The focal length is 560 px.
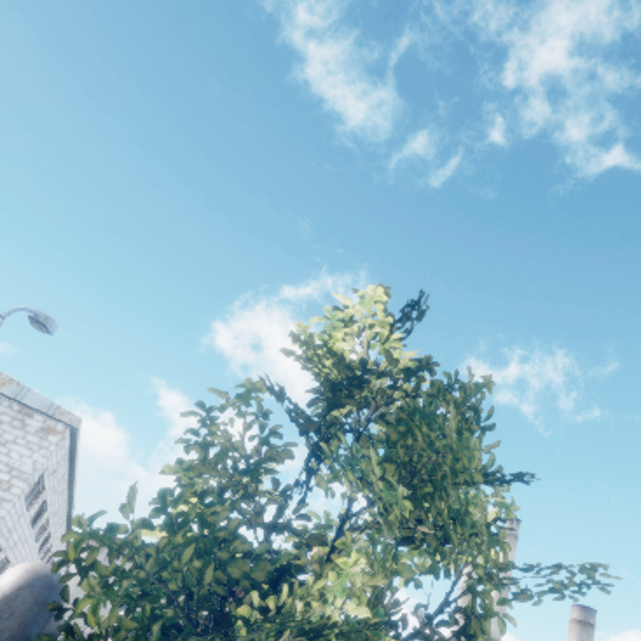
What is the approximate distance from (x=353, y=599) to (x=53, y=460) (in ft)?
72.5

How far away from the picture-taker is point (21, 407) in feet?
70.9

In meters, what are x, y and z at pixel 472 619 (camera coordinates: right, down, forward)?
(1.09, 2.15, 3.70)

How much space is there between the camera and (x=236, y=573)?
3.43 meters

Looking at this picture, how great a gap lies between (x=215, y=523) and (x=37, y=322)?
35.1 ft

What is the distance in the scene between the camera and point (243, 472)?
14.5 ft

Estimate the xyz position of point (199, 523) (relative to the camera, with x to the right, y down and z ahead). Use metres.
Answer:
(-0.69, 1.23, 3.39)

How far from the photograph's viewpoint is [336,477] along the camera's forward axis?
16.2 feet

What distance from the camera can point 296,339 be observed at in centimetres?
581

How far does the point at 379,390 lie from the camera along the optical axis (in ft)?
16.8

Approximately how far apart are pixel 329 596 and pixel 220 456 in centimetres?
261

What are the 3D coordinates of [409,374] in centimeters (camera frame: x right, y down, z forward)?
(85, 53, 505)

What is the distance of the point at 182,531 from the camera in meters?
3.30

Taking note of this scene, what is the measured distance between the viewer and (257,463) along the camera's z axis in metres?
4.41

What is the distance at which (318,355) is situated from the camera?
231 inches
